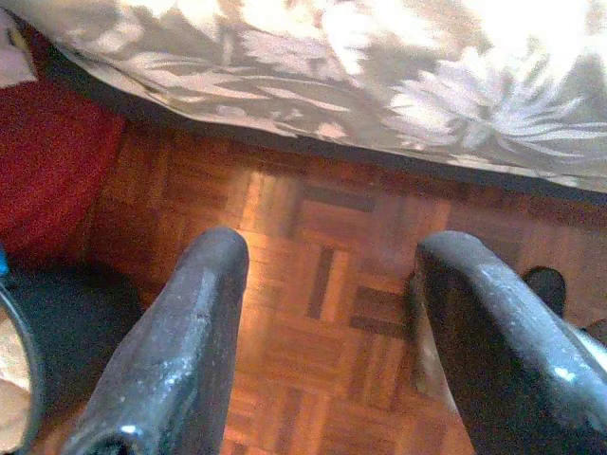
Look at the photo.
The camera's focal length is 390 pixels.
lens-to-point at (197, 182) distance (cm): 70.3
the point at (582, 17) camera depth (cm): 23.5
the point at (395, 414) range from camera (cm): 65.3
